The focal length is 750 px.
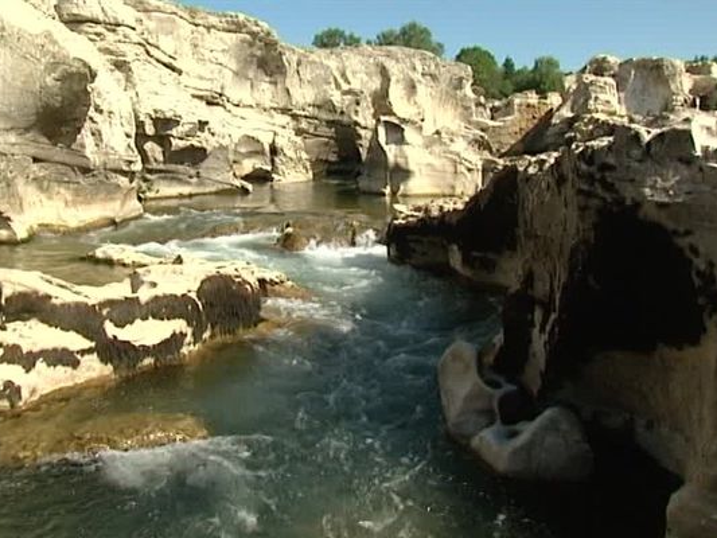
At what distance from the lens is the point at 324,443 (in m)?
8.17

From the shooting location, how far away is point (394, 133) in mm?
31074

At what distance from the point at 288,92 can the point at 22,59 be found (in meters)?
24.4

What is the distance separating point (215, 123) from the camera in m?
32.1

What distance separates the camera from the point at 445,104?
155 ft

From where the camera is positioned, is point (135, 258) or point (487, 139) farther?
point (487, 139)

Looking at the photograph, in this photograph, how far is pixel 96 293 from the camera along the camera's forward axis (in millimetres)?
9986

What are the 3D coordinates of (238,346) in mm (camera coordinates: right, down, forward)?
(-1790, 1157, 11161)

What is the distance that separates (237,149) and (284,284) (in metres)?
21.7

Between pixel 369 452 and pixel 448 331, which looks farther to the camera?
pixel 448 331

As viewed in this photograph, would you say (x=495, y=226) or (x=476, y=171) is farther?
(x=476, y=171)

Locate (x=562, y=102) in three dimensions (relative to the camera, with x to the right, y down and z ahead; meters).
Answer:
(10.19, -8.27, 37.13)

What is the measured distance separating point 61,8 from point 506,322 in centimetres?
2272

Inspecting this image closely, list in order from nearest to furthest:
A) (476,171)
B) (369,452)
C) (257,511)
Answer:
(257,511) → (369,452) → (476,171)

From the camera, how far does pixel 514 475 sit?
725 cm

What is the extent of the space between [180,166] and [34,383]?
2133 centimetres

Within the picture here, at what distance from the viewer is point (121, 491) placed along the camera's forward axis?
6.97 meters

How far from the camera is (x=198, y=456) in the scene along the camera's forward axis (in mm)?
7723

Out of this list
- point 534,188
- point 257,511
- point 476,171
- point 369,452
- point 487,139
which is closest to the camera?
point 257,511

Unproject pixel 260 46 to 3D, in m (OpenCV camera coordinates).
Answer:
(-5.14, -11.65, 39.05)

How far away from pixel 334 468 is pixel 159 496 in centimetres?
173

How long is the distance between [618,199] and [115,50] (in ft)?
77.9

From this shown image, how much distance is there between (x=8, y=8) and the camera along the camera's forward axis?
16.9 meters
